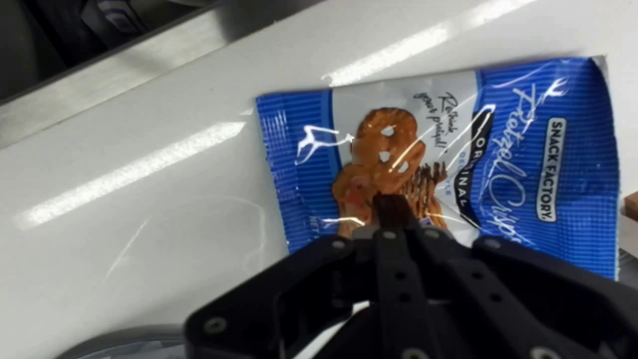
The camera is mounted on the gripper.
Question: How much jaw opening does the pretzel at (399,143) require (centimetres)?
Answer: That'd be about 3.2 cm.

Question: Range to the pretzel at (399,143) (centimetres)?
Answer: 18.6 cm from the camera.

